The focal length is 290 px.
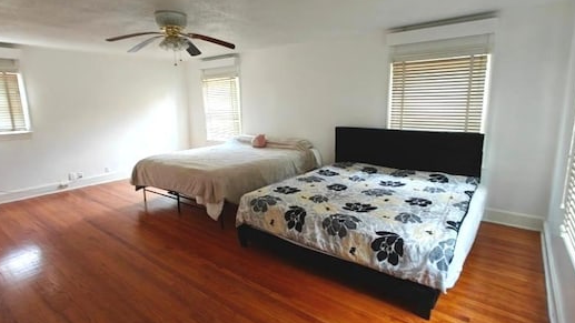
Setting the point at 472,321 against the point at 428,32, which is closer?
the point at 472,321

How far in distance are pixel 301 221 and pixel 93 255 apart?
2010 mm

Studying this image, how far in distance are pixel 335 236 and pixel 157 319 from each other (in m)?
1.33

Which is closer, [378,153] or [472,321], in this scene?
[472,321]

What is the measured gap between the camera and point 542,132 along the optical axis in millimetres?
2925

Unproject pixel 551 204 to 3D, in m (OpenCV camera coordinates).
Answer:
(2.64, 0.43, 2.87)

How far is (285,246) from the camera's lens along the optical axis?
2.59 metres

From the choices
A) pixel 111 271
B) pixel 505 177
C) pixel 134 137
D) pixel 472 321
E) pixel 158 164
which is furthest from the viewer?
pixel 134 137

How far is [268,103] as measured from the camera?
16.8 ft

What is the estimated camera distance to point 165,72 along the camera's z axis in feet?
19.8

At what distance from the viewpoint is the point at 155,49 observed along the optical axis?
15.7 feet

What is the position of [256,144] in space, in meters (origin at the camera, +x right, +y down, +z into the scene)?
(-0.51, -0.28, 4.89)

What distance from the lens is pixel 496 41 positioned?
2.99 m

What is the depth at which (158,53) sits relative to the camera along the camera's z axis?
17.4ft

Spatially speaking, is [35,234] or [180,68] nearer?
[35,234]

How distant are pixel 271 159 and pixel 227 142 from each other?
1.66 metres

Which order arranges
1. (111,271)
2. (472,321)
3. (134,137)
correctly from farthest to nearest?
(134,137), (111,271), (472,321)

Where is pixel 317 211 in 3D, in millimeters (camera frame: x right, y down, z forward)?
(249, 403, 2389)

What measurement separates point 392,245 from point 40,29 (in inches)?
168

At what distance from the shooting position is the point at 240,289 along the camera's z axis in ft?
7.52

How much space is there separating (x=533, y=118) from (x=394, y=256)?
7.67 feet

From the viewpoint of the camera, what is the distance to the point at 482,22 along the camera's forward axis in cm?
296

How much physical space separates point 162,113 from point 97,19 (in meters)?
3.22
